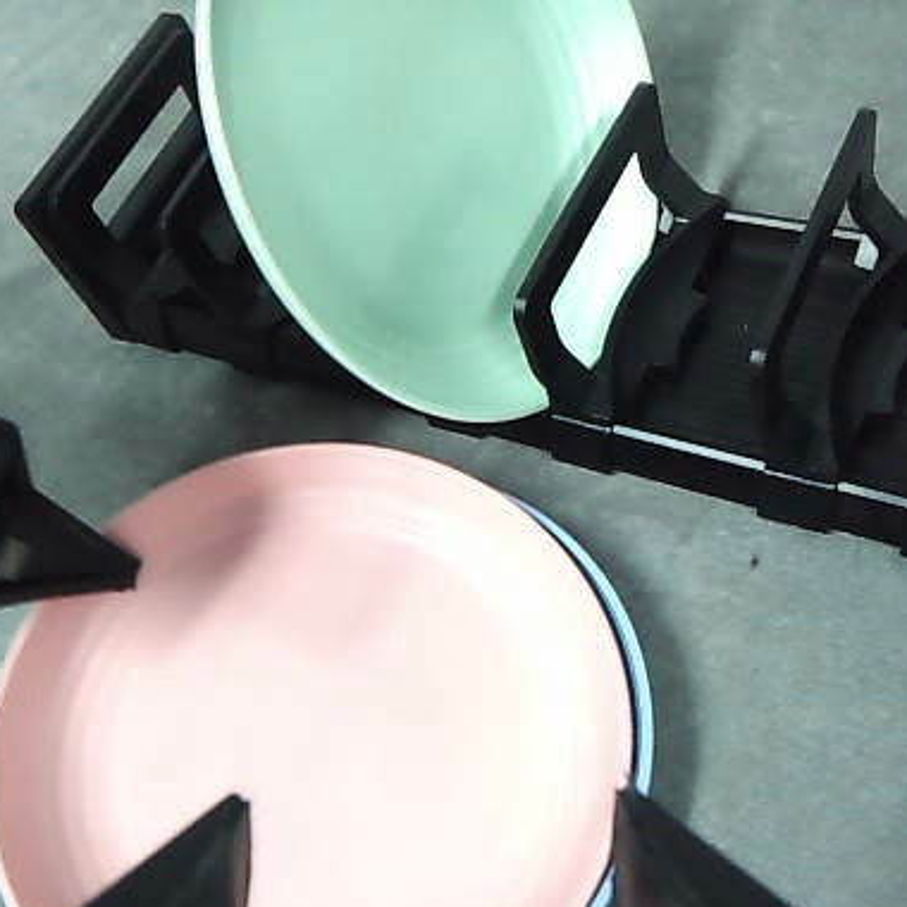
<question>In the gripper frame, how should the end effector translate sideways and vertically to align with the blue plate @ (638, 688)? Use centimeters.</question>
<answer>6.4 cm right, then 7.9 cm down.</answer>
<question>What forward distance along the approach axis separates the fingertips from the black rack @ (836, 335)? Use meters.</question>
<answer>~0.266 m.</answer>
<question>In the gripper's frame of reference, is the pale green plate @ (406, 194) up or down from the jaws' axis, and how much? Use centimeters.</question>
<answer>5.8 cm up.</answer>
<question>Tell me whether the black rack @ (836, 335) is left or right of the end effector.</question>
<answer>Right.</answer>
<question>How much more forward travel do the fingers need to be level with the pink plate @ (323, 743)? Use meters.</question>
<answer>~0.217 m.</answer>
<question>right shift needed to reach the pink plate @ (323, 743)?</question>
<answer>No.</answer>
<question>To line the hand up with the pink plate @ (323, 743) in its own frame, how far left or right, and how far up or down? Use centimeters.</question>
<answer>3.5 cm left, then 11.7 cm down.</answer>
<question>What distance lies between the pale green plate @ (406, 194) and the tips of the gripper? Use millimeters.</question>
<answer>~293 mm.</answer>
